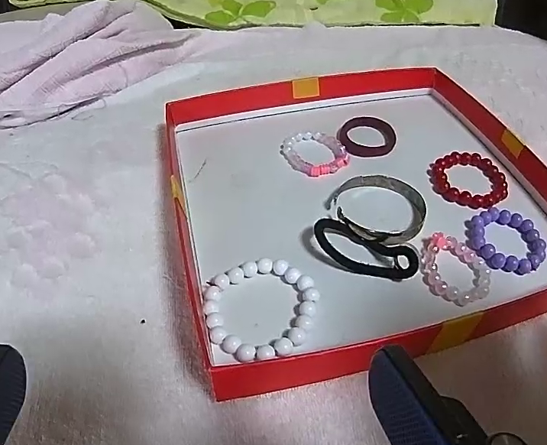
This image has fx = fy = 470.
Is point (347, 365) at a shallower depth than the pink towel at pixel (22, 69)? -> Yes.
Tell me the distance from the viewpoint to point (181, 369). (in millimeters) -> The depth is 233 mm.
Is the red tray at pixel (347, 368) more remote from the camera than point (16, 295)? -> No.
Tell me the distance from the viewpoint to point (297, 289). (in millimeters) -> Approximately 265 mm.
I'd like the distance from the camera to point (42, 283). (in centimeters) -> It's 27.3 cm away.
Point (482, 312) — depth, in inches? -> Estimated at 8.6 in.
